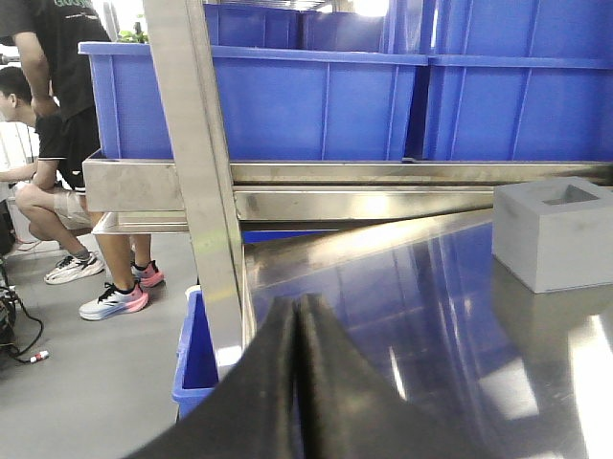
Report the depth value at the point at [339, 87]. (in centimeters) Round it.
roughly 67 cm

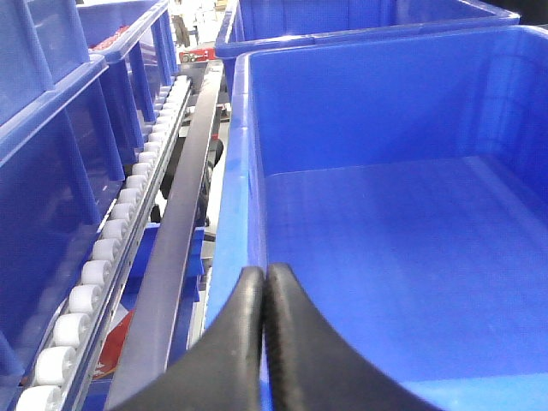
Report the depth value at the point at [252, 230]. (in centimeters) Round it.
roughly 24 cm

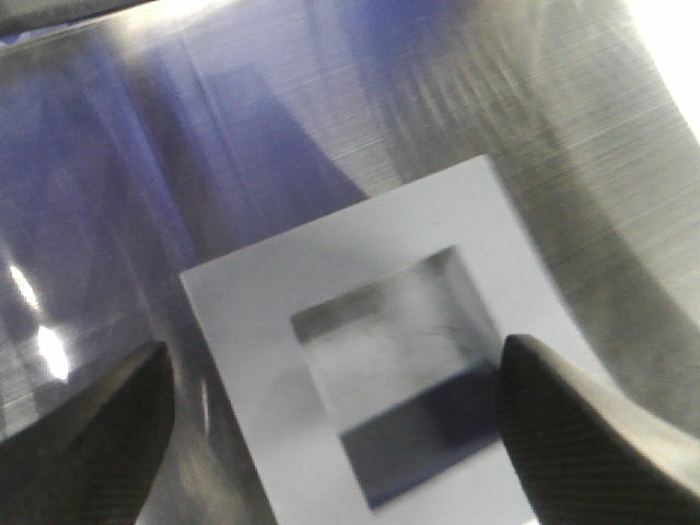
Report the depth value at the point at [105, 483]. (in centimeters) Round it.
roughly 9 cm

